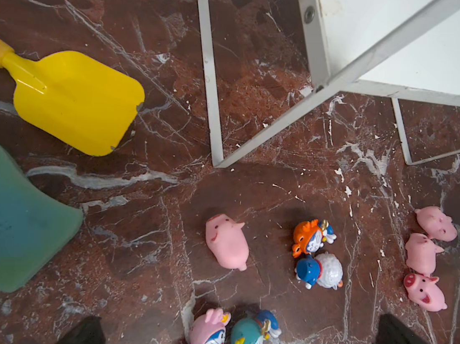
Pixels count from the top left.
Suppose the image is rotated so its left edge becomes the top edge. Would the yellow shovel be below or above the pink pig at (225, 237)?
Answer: Above.
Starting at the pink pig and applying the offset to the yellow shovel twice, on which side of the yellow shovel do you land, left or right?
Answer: Left.
